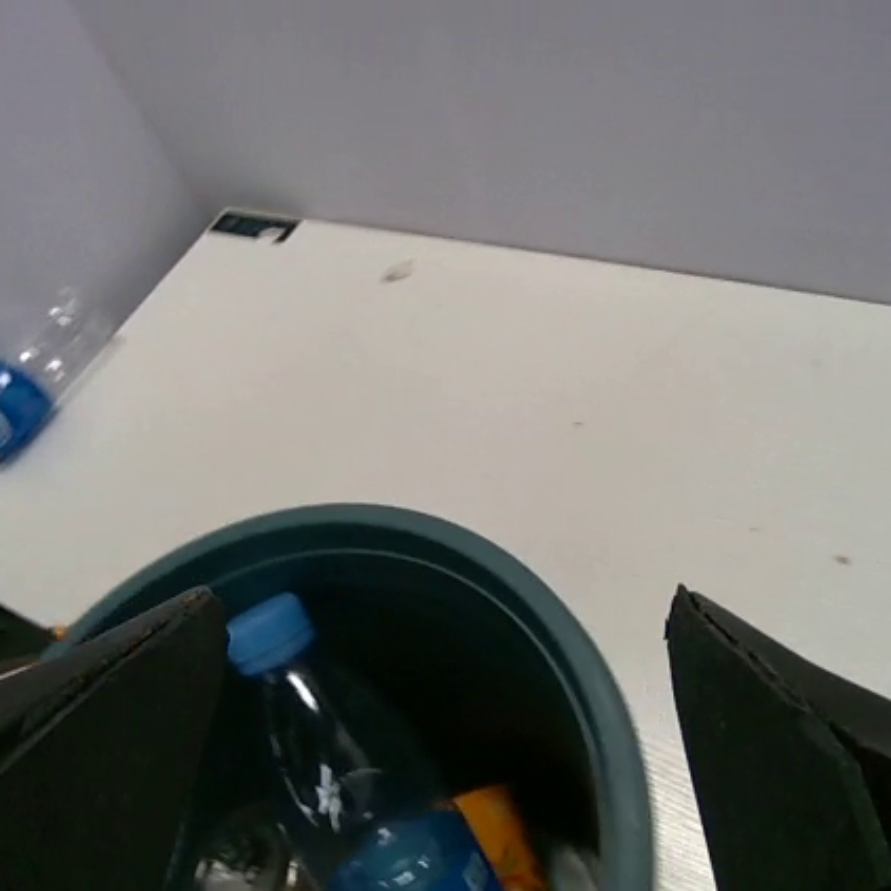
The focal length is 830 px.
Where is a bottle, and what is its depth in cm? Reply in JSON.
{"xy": [402, 870], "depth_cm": 31.1}
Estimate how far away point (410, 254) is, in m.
0.78
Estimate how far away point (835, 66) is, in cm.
48.7
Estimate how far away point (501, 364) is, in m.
0.67
